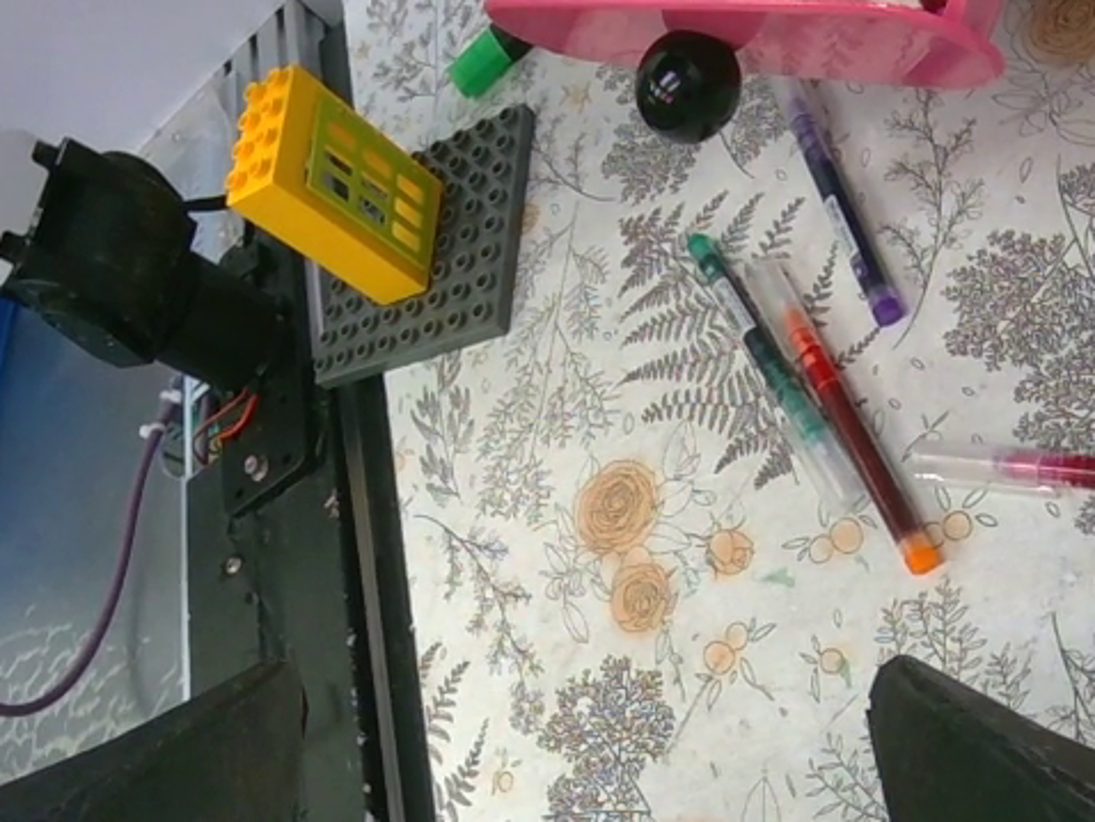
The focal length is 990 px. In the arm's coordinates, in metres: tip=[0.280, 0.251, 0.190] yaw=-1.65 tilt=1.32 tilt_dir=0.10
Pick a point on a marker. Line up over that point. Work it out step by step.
Marker: pixel (963, 465)
Where the gripper would land: (955, 813)
Error right in the image ≈ 0.022 m
Error up in the image ≈ 0.097 m
Image right, in the arm's axes = (cos(yaw), sin(yaw)) = (cos(-1.65), sin(-1.65)) = (-0.079, -0.997)
Image up, in the arm's axes = (-sin(yaw), cos(yaw)) = (0.997, -0.079)
Move = error right × image right + error up × image up = 0.022 × (-0.079, -0.997) + 0.097 × (0.997, -0.079) = (0.095, -0.030) m
Target = tip + move = (0.280, 0.251) + (0.095, -0.030) = (0.375, 0.221) m
Length of the move = √(0.095² + (-0.030)²) = 0.100 m
Lined up already (within 0.02 m)? 0.100 ≥ 0.02, so no
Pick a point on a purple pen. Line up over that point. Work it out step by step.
Purple pen: pixel (793, 106)
Where the gripper would land: (955, 813)
Error right in the image ≈ -0.021 m
Error up in the image ≈ 0.276 m
Image right, in the arm's axes = (cos(yaw), sin(yaw)) = (cos(-1.65), sin(-1.65)) = (-0.079, -0.997)
Image up, in the arm's axes = (-sin(yaw), cos(yaw)) = (0.997, -0.079)
Move = error right × image right + error up × image up = -0.021 × (-0.079, -0.997) + 0.276 × (0.997, -0.079) = (0.277, -0.001) m
Target = tip + move = (0.280, 0.251) + (0.277, -0.001) = (0.557, 0.250) m
Length of the move = √(0.277² + (-0.001)²) = 0.277 m
Lined up already (within 0.02 m)? 0.277 ≥ 0.02, so no
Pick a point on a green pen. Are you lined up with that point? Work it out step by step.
Green pen: pixel (807, 433)
Where the gripper would land: (955, 813)
Error right in the image ≈ -0.029 m
Error up in the image ≈ 0.130 m
Image right, in the arm's axes = (cos(yaw), sin(yaw)) = (cos(-1.65), sin(-1.65)) = (-0.079, -0.997)
Image up, in the arm's axes = (-sin(yaw), cos(yaw)) = (0.997, -0.079)
Move = error right × image right + error up × image up = -0.029 × (-0.079, -0.997) + 0.130 × (0.997, -0.079) = (0.132, 0.019) m
Target = tip + move = (0.280, 0.251) + (0.132, 0.019) = (0.412, 0.270) m
Length of the move = √(0.132² + 0.019²) = 0.133 m
Lined up (within 0.02 m)? 0.133 ≥ 0.02, so no
